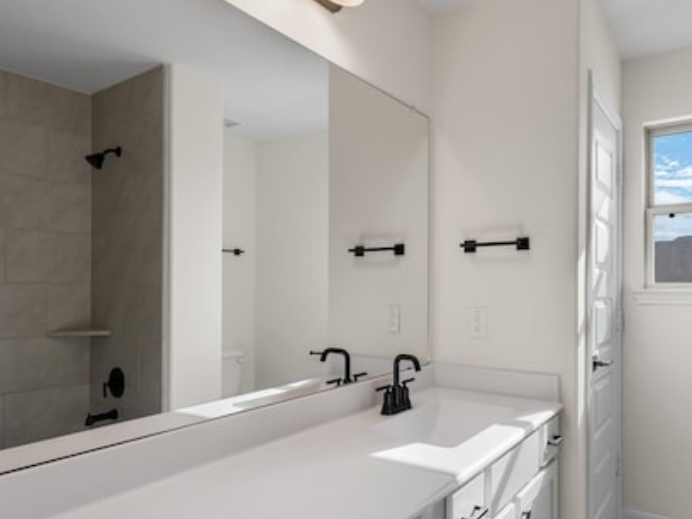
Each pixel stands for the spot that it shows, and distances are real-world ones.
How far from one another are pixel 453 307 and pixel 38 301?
1.53m

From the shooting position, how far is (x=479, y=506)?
120 cm

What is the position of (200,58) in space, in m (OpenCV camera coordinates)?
(-0.36, -0.51, 1.36)

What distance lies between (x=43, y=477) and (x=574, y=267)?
1710 millimetres

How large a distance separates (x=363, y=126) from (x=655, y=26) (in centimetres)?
154

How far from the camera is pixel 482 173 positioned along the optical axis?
206 cm

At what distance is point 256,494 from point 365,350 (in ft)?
3.04

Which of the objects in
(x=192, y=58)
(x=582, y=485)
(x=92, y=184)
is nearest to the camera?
(x=92, y=184)

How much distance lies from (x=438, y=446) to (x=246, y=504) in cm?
59

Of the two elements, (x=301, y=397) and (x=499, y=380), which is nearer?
(x=301, y=397)

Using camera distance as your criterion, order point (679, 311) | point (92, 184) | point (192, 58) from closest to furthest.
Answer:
point (92, 184)
point (192, 58)
point (679, 311)

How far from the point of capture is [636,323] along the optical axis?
2431 mm

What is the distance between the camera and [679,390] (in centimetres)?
229

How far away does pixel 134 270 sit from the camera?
1.18 meters

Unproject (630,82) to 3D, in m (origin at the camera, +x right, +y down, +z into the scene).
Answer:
(1.57, -0.98, 2.55)

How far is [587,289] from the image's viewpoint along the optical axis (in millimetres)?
1884

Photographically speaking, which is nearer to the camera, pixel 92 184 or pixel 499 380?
pixel 92 184

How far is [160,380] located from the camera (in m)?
1.22

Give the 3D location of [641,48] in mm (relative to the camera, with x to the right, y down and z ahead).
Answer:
(1548, -1100, 2409)

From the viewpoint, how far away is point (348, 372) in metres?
1.79

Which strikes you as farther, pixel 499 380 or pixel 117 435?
pixel 499 380

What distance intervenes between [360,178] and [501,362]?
96 cm

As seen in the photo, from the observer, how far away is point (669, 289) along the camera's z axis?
234 cm
